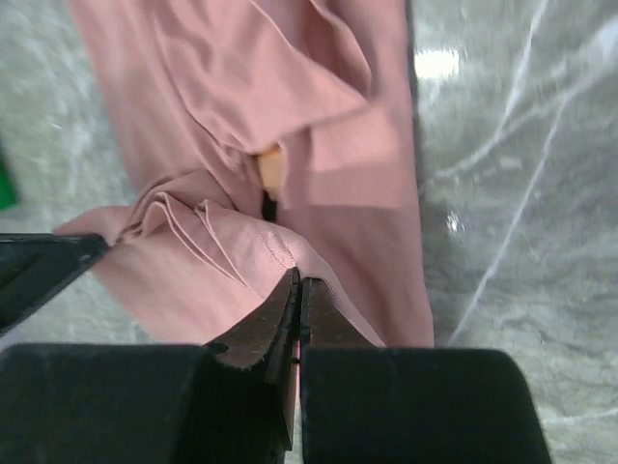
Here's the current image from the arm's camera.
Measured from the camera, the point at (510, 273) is 18.9 cm away.
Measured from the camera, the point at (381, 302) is 21.9 cm away.
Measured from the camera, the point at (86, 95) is 30.9 cm away.
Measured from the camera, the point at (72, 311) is 48.3 cm away.
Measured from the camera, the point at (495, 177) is 17.7 cm away.
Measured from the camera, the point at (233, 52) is 21.2 cm away.
